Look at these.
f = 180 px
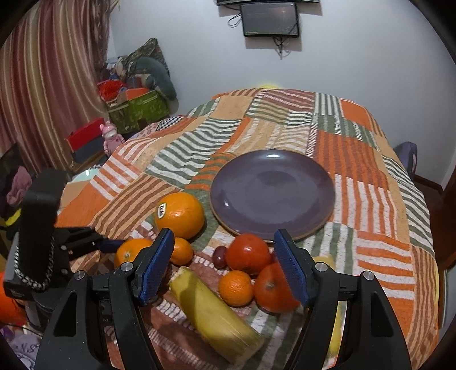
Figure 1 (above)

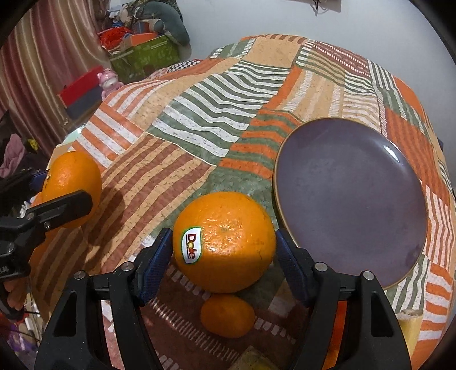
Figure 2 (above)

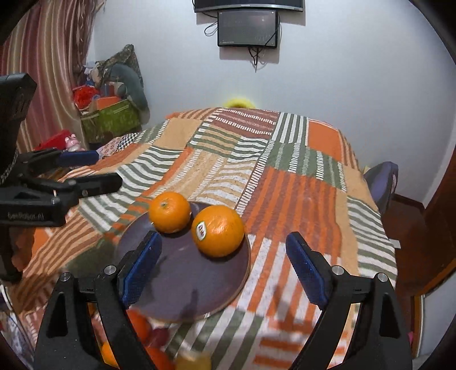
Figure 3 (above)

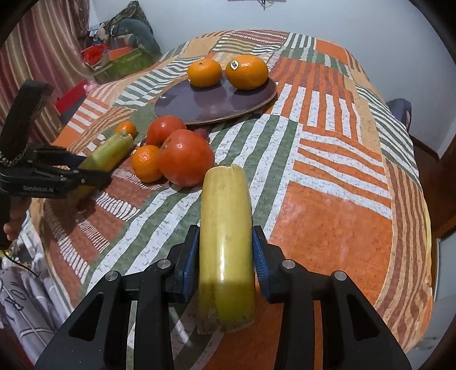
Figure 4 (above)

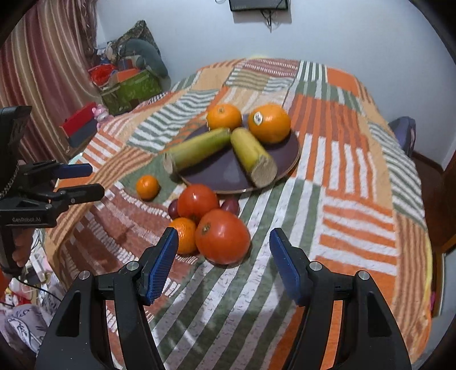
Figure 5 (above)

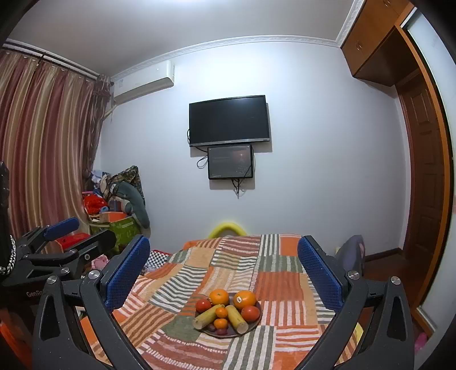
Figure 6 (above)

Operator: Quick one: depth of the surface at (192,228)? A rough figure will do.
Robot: The camera is separated from the surface at (192,228) by 1714 millimeters.
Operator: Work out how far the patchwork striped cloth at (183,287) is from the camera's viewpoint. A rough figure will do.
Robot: The distance between the lens and the patchwork striped cloth at (183,287) is 587 millimeters.
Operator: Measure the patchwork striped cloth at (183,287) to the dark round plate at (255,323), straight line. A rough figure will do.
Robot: The distance separating the patchwork striped cloth at (183,287) and the dark round plate at (255,323) is roughly 330 millimeters.
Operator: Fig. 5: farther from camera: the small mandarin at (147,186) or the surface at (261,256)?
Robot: Seen from the camera, of the small mandarin at (147,186) and the surface at (261,256) the further one is the small mandarin at (147,186).
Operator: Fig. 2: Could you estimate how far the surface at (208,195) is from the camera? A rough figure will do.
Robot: The depth of the surface at (208,195) is 113 millimeters.
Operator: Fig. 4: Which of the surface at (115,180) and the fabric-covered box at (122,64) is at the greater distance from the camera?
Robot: When the surface at (115,180) and the fabric-covered box at (122,64) are compared by camera distance, the farther is the fabric-covered box at (122,64).
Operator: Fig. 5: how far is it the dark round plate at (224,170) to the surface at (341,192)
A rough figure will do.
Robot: distance from the dark round plate at (224,170) to the surface at (341,192) is roughly 165 millimeters
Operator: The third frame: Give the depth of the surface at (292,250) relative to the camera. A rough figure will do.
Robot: The z-distance from the camera to the surface at (292,250) is 101 millimeters.
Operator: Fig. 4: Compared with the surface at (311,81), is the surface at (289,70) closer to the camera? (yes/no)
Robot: No
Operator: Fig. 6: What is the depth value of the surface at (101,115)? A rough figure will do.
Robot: Looking through the camera, the surface at (101,115) is about 1765 millimeters away.
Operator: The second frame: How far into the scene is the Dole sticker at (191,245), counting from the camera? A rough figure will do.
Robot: The Dole sticker at (191,245) lies at roughly 90 millimeters from the camera.
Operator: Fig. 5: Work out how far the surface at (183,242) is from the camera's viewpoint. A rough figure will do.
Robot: From where the picture was taken, the surface at (183,242) is about 161 millimeters away.
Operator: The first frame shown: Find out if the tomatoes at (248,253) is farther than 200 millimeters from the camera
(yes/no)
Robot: No
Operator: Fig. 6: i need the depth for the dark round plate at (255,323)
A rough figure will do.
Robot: The distance from the camera to the dark round plate at (255,323) is 361 millimeters.
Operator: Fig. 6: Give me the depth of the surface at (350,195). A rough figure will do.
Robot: The estimated depth of the surface at (350,195) from the camera is 1370 millimeters.
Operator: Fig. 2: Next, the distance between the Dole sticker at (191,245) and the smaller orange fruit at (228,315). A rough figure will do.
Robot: The segment joining the Dole sticker at (191,245) and the smaller orange fruit at (228,315) has a length of 47 millimeters.
